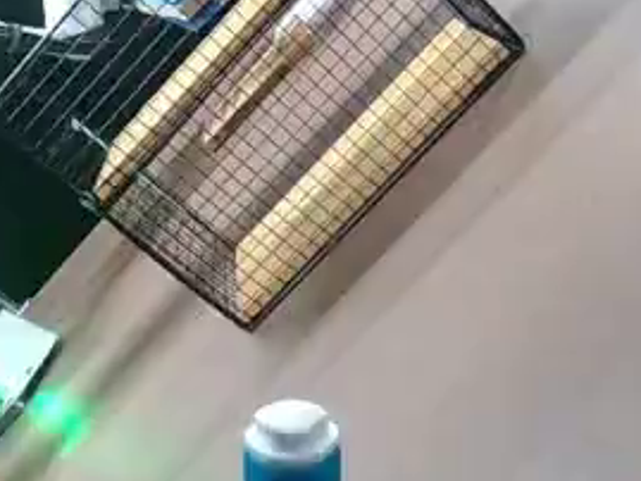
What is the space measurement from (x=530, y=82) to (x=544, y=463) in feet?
1.07

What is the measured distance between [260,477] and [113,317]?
106.8 cm

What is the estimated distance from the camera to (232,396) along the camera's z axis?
651 mm

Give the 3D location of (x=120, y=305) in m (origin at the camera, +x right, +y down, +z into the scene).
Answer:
(-0.252, 0.082, 1.176)

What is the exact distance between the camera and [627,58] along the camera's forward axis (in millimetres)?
516

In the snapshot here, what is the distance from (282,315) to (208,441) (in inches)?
4.24

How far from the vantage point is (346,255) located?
659 mm

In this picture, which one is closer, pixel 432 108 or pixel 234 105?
pixel 432 108

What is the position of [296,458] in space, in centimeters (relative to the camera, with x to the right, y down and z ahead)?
(-0.3, 3.1, 13.1)

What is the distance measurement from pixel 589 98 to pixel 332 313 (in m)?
0.21

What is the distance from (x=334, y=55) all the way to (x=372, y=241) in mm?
269

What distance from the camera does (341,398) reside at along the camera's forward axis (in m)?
0.51

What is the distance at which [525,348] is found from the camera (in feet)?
1.33

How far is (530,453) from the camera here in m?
0.35

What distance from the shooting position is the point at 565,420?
35.1 cm

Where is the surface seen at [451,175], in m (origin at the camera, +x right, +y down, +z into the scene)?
(0.087, -0.043, 0.608)

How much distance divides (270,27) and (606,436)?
0.41 metres

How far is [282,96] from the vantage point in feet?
2.79

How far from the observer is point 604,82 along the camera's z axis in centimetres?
52.2
